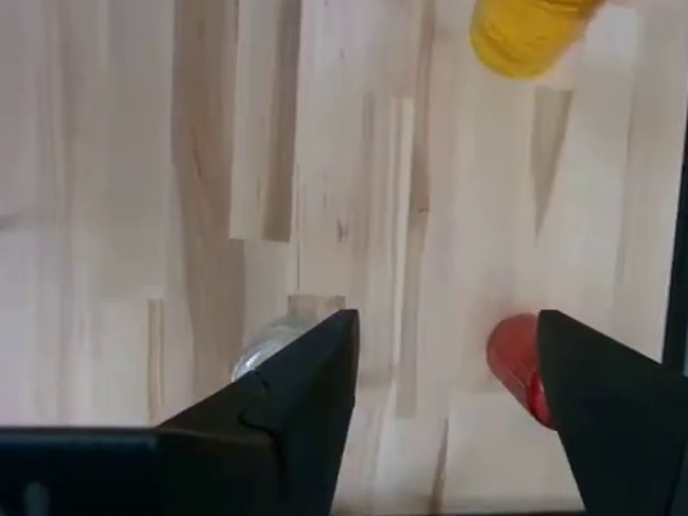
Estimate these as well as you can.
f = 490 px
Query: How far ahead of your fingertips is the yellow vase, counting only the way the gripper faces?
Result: 16.9 cm.
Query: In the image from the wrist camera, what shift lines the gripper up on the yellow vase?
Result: Right by 5.1 cm, then up by 8.4 cm.
